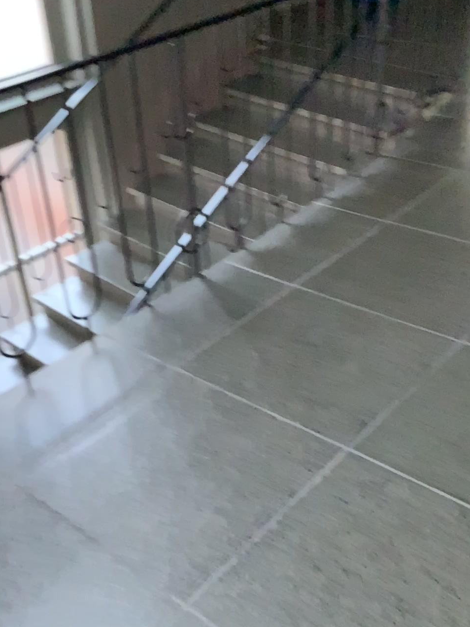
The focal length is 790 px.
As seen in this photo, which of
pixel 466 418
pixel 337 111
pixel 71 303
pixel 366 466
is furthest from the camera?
pixel 337 111

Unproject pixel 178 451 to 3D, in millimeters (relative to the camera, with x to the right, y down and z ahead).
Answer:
(-164, 401, 2267)

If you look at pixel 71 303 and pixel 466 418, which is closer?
pixel 466 418

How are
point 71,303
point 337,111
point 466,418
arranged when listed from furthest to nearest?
point 337,111 > point 71,303 > point 466,418

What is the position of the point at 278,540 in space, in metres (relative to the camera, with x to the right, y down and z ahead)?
(0.11, 0.57, 1.96)

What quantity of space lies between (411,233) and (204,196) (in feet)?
3.11

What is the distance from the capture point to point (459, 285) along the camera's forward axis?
9.78ft

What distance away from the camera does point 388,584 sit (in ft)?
5.97

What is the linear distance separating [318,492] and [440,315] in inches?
39.1

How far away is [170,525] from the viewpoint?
2017 millimetres

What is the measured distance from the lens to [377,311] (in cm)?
286

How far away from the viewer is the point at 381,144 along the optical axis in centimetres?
411

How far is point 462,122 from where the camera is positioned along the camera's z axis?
452cm

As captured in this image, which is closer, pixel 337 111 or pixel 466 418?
pixel 466 418

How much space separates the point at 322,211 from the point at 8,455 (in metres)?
1.91

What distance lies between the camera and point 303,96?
3369 millimetres

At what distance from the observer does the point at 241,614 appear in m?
1.77

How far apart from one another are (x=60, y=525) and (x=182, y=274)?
53.0 inches

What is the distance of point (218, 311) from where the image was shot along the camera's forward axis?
2924mm

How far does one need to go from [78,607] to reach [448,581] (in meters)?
0.86

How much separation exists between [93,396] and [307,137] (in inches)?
63.7

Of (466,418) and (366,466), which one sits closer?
(366,466)

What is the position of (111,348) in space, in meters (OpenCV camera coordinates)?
(-0.43, 0.12, 2.75)
